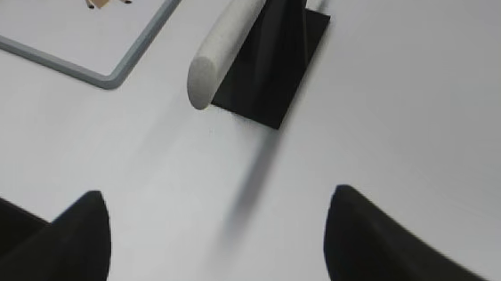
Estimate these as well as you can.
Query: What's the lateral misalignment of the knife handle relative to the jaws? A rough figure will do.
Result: right 1cm
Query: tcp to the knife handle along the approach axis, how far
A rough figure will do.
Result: 17cm
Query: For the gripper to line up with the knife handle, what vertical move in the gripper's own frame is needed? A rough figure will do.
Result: up 2cm
